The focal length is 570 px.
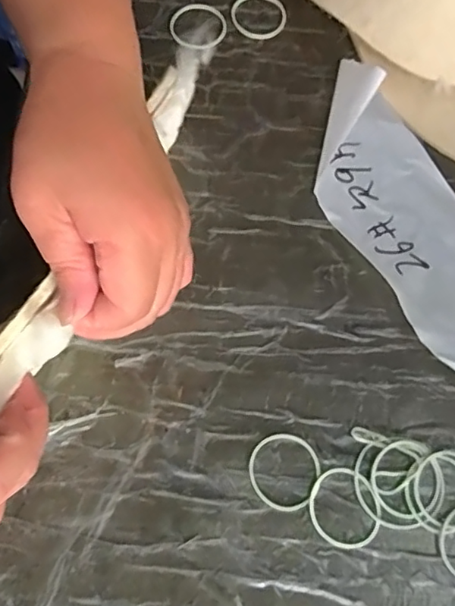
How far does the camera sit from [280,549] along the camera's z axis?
305 millimetres

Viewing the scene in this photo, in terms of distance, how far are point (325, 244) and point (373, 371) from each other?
3.50 inches

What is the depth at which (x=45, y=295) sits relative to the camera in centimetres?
25.9

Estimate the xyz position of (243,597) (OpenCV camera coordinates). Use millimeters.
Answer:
(8, 156, 296)

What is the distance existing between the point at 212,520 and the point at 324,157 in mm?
247

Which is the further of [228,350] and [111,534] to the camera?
[228,350]

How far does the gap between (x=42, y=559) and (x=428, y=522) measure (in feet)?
0.693

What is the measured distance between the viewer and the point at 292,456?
324 millimetres

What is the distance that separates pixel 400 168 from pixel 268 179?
9.1 centimetres

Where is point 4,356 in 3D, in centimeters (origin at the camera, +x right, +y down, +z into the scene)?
(-10.0, 2.4, 25.2)

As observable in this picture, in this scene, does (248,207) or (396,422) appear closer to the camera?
(396,422)

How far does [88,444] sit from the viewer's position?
32.2cm

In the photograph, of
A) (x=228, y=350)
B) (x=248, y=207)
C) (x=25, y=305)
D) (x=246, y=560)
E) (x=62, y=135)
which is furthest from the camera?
(x=248, y=207)

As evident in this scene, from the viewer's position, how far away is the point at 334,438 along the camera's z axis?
1.079ft

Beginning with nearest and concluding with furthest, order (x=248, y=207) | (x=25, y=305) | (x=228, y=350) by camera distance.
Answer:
(x=25, y=305) → (x=228, y=350) → (x=248, y=207)

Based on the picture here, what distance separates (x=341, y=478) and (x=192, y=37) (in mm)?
332

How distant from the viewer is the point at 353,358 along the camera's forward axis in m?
0.347

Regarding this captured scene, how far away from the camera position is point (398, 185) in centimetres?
38.9

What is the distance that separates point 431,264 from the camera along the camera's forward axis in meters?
0.367

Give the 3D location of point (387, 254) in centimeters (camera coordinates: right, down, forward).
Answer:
(10.5, -3.2, 37.1)

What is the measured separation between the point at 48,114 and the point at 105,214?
0.049 meters

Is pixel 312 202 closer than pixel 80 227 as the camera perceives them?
No

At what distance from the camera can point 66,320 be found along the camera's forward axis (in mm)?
254
